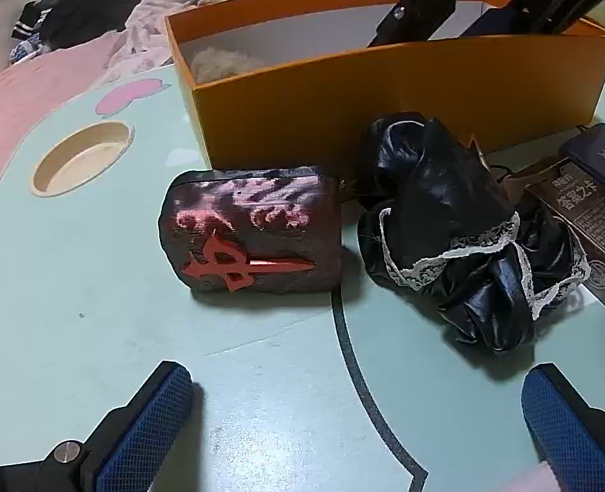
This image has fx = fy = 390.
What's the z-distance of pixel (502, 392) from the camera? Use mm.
Close to 103 millimeters.
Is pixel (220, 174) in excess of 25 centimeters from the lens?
No.
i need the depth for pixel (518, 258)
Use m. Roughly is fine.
Depth: 0.10 meters.
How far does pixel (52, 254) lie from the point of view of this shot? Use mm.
Roughly 164 millimeters.
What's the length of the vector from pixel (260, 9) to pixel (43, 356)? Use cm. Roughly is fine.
Estimated: 21 centimeters.
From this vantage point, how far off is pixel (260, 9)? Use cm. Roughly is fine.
The depth is 20 centimeters.
